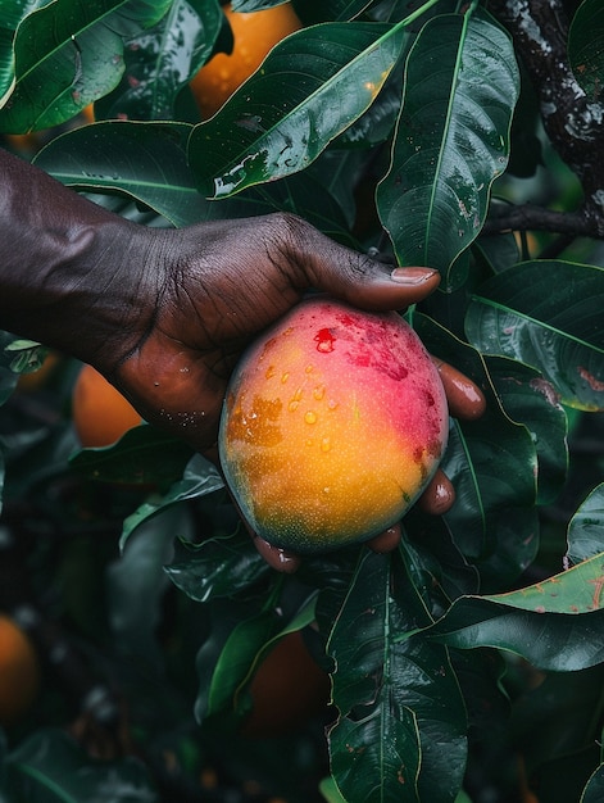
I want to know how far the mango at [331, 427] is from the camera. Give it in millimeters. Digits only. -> 594
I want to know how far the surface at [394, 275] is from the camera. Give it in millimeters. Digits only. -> 616
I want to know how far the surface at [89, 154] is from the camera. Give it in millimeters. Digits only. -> 677
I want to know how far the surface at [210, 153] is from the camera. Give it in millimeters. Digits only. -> 637
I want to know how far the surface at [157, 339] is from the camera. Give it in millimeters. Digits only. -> 670
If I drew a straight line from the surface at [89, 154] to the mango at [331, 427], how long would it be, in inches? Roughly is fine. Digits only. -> 7
